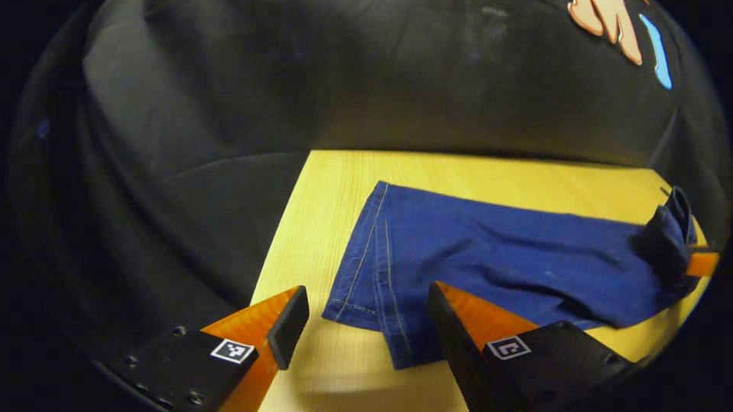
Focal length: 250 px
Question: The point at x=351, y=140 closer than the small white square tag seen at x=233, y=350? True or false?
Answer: false

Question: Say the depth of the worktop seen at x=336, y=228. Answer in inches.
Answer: approx. 10.6 in

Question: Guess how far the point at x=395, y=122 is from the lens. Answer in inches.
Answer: approx. 14.0 in

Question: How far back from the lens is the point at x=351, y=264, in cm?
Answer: approx. 22.0 cm

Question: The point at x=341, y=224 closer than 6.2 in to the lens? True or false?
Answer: false

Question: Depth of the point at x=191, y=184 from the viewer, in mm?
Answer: approx. 371 mm

